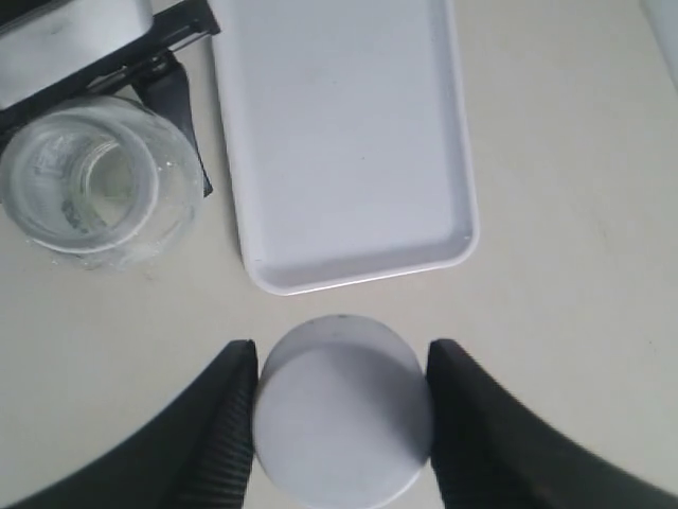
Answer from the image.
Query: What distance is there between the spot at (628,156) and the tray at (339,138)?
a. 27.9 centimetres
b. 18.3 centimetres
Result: a. 27.9 centimetres
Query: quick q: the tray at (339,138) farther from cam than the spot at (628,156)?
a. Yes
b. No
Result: b. No
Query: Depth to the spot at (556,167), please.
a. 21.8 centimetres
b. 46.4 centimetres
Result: b. 46.4 centimetres
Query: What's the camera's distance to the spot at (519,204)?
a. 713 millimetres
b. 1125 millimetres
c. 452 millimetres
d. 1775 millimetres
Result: c. 452 millimetres
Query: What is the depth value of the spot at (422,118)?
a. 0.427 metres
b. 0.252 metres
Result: a. 0.427 metres
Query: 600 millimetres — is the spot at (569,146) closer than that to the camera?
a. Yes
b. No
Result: a. Yes
